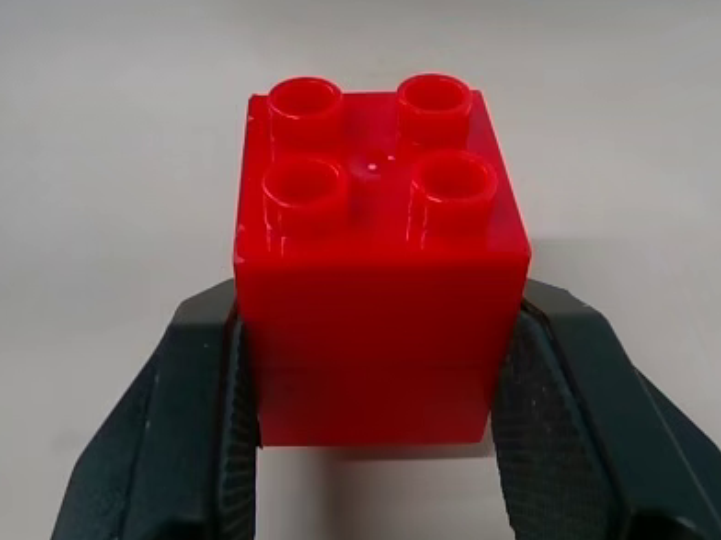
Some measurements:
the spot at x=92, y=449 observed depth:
0.065 m
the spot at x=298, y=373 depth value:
0.087 m
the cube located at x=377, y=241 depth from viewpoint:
0.077 m
